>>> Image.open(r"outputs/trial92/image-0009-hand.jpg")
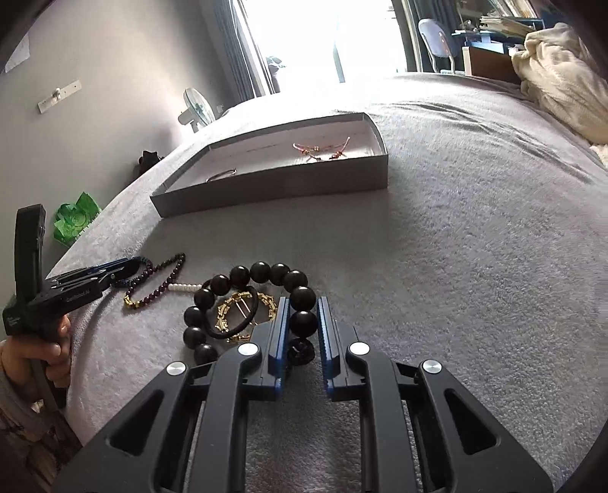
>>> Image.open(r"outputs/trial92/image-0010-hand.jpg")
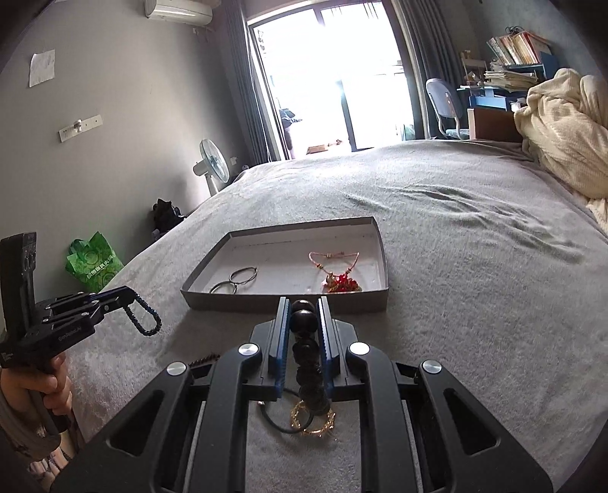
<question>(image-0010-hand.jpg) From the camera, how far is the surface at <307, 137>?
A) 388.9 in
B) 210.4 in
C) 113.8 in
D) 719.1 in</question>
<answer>C)</answer>
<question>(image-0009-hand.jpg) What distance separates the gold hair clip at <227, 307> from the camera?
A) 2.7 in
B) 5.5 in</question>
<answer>B)</answer>
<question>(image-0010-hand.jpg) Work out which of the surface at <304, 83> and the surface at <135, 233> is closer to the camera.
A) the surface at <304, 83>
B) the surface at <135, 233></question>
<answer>B)</answer>
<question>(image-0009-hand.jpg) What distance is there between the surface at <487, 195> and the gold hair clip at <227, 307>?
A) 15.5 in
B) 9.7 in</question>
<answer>B)</answer>
